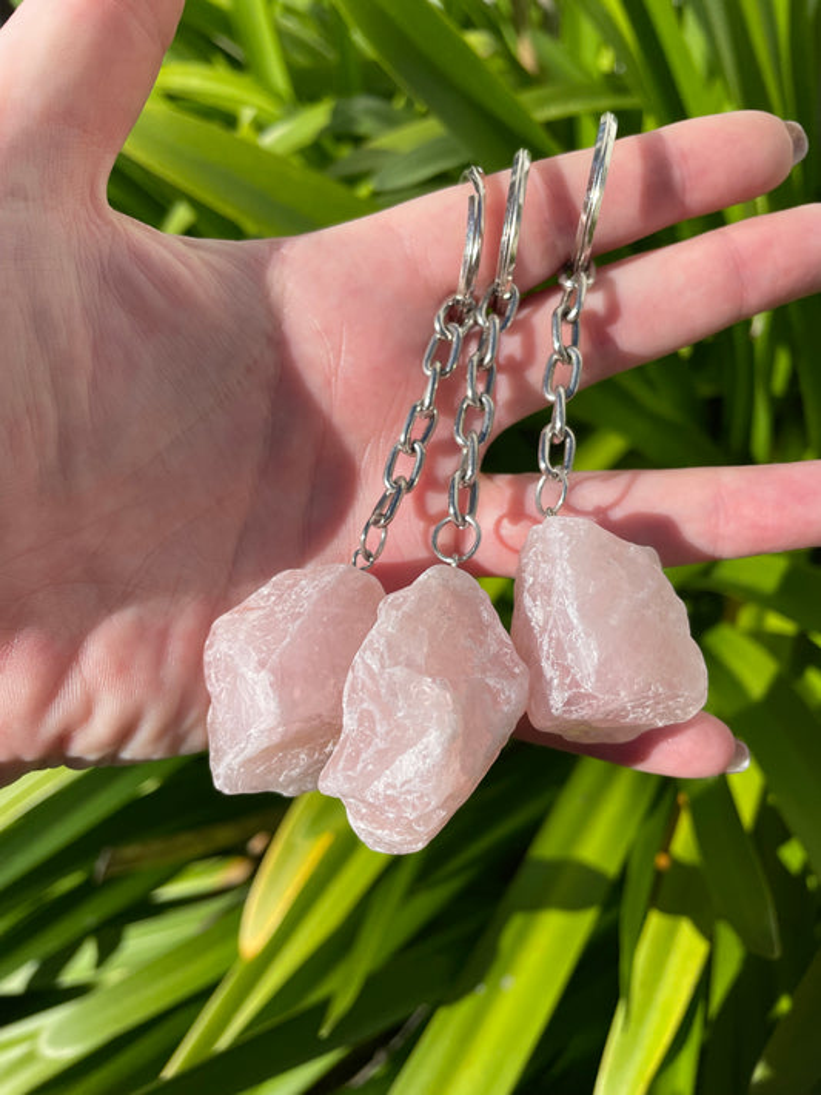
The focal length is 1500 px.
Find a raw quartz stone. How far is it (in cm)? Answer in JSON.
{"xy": [424, 710], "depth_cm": 25.2}
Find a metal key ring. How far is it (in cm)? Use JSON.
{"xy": [595, 191], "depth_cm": 27.6}
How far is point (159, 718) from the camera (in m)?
0.289
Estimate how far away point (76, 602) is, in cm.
27.6
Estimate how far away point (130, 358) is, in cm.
27.2
